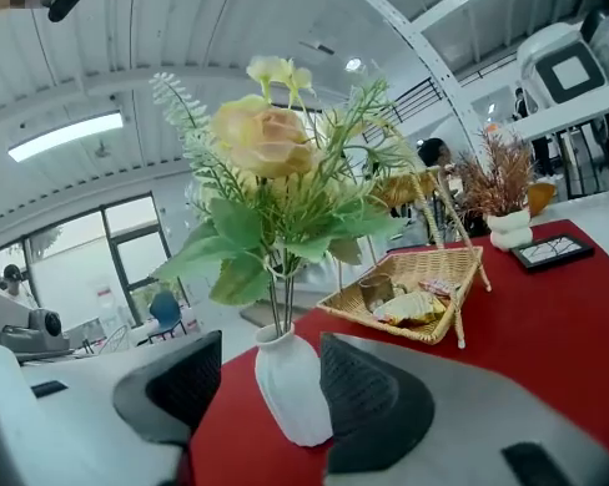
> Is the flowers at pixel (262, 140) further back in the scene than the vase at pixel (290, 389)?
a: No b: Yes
a
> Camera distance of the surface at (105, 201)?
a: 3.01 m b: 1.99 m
b
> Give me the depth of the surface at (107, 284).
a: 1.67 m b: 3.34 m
a
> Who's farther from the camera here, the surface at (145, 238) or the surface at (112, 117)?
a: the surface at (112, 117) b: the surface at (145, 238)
b
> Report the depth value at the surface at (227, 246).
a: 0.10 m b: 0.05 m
a
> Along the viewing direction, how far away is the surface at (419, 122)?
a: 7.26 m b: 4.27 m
b
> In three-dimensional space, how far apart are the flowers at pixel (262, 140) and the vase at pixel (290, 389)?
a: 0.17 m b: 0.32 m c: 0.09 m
a
